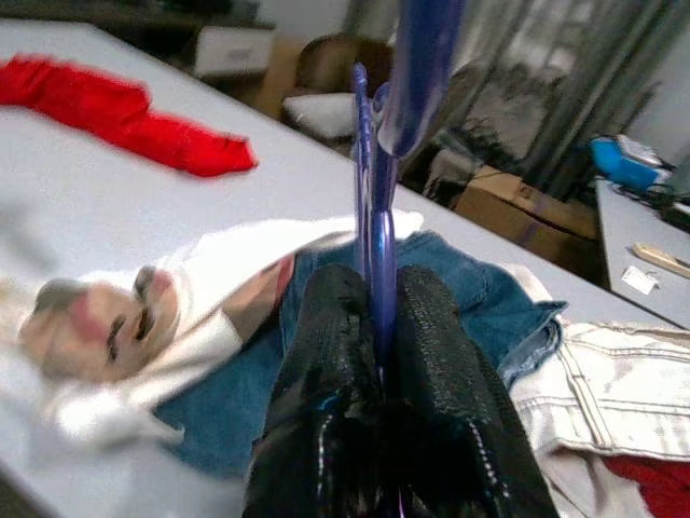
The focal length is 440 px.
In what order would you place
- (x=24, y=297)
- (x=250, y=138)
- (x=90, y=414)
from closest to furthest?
(x=90, y=414) → (x=24, y=297) → (x=250, y=138)

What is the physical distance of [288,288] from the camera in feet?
1.16

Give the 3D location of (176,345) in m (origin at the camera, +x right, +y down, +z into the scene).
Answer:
(-0.113, 0.061, 0.300)

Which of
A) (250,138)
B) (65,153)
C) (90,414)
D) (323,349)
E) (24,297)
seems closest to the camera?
(323,349)

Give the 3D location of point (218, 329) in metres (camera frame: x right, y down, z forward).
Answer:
(-0.087, 0.052, 0.307)

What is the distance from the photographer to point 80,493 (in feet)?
0.93

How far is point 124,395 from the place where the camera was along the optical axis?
11.17 inches

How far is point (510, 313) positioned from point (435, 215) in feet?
1.45

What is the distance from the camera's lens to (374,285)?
0.08 meters

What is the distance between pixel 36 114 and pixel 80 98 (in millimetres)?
65

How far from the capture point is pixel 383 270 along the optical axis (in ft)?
0.26

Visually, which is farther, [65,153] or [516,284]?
[65,153]

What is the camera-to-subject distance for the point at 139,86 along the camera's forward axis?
74.6cm

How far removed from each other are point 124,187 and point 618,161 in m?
1.32

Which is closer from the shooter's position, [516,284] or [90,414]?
[90,414]

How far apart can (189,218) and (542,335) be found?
0.43 metres

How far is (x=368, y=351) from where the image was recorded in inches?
2.58

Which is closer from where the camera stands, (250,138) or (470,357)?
(470,357)

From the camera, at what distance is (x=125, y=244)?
0.49 m

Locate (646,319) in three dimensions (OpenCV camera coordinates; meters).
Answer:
(0.477, 0.101, 0.690)

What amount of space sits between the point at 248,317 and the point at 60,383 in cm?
13.0

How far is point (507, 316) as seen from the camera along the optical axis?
0.36 metres

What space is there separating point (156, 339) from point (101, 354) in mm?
35
